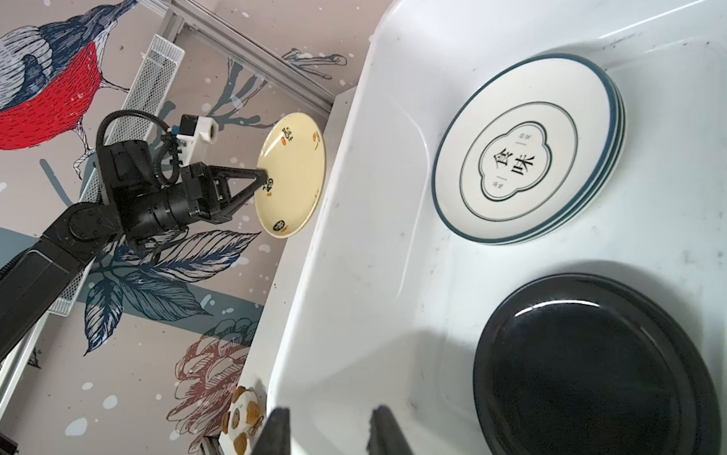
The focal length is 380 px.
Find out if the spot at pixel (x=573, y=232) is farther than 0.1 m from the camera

yes

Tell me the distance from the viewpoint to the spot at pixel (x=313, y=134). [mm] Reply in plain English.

The camera is separated from the spot at pixel (x=313, y=134) by 465 mm.

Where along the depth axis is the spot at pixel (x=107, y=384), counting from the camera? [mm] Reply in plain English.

The z-distance from the camera to the spot at pixel (x=107, y=384) is 676 mm.

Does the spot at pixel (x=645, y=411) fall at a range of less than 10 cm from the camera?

no

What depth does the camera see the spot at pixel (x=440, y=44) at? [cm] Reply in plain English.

The camera is separated from the spot at pixel (x=440, y=44) by 42.3 cm.

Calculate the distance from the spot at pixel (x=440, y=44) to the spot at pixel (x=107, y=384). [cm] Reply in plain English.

The spot at pixel (x=107, y=384) lies at a distance from the spot at pixel (x=440, y=44) of about 77.1 cm.

